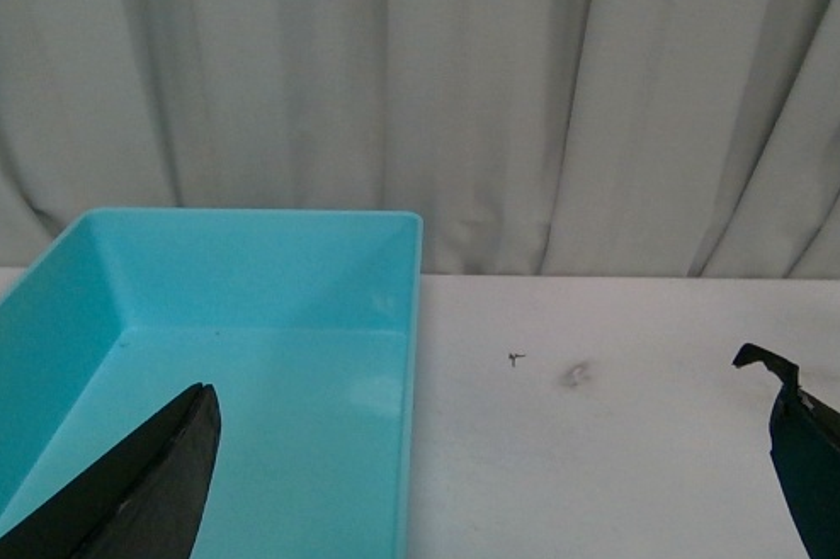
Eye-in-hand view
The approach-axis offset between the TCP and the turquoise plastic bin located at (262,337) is 334 millimeters.
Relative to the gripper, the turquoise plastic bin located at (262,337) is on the left.
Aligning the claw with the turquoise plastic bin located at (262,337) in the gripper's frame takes 127 millimeters to the left and 248 millimeters down.
